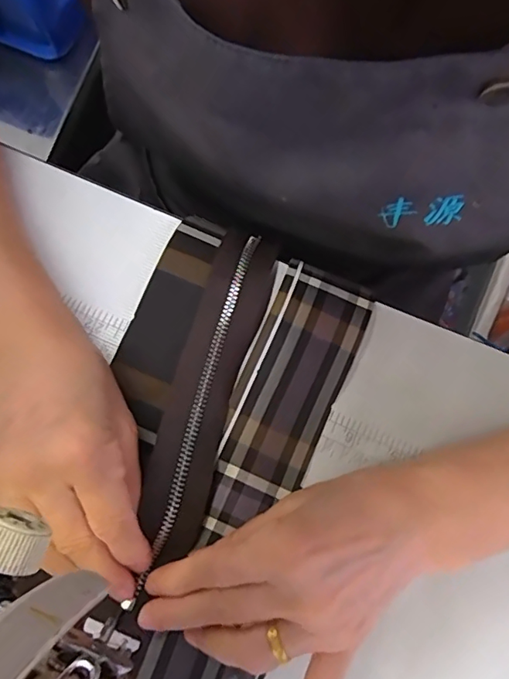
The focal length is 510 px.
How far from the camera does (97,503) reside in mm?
208

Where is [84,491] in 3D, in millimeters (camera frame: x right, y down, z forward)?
(-68, 61, 204)

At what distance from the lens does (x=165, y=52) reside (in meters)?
0.22

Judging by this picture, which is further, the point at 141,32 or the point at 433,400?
the point at 433,400

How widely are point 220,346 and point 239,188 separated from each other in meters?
0.09

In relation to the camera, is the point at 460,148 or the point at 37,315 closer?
the point at 460,148

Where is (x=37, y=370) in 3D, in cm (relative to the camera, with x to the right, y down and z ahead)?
(-9.6, 1.3, 22.6)

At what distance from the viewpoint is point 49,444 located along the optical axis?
0.20m

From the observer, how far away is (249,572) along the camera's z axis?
213mm

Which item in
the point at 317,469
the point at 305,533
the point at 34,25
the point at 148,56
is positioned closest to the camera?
the point at 305,533

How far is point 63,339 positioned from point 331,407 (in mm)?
139

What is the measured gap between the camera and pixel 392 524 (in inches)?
8.59

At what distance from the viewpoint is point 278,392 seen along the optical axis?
0.887 ft

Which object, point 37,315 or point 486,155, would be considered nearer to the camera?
point 486,155

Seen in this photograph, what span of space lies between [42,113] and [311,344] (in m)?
0.48

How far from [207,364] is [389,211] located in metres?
0.12

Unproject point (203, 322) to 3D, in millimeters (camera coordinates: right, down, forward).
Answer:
(-27, -9, 269)

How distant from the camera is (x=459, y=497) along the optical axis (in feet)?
0.75

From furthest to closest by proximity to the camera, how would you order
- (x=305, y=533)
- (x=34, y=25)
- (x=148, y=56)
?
(x=34, y=25) → (x=148, y=56) → (x=305, y=533)

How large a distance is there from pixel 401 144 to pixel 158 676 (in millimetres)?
266

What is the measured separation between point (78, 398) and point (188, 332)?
72 mm

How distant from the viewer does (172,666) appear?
0.802ft

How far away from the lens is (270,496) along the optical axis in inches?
10.26
